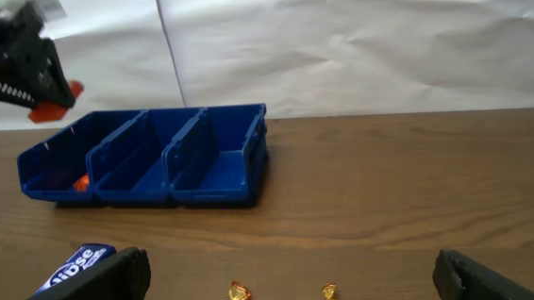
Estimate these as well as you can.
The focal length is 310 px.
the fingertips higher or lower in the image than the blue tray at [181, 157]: lower
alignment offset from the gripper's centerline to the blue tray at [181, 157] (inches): left 5.8 / down 4.4
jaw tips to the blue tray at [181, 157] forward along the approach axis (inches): 10.6
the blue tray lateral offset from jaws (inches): left 5.8
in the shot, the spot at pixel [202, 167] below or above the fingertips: above
